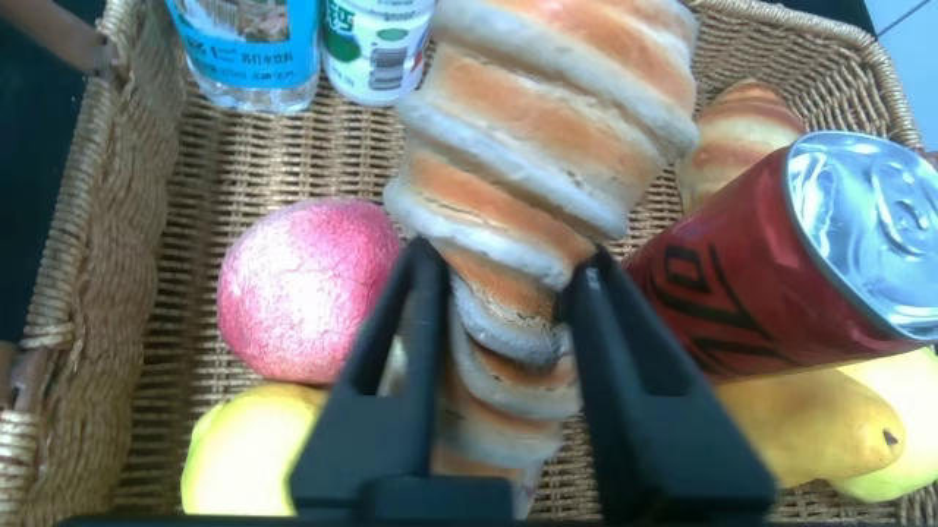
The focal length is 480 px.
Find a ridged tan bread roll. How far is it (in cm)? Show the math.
Pixel: (748, 123)
Edges: (676, 173), (782, 100)
Apparent span = sqrt((782 - 676)^2 + (173 - 100)^2) = 129 px
True span ≈ 7.4 cm
Distance = focal length * true span / apparent span = 480 * 7.4 / 129 = 27.5 cm
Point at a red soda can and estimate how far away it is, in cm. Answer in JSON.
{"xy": [786, 280], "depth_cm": 11.2}
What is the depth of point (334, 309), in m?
0.157
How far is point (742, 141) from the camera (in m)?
0.260
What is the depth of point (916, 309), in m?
0.104
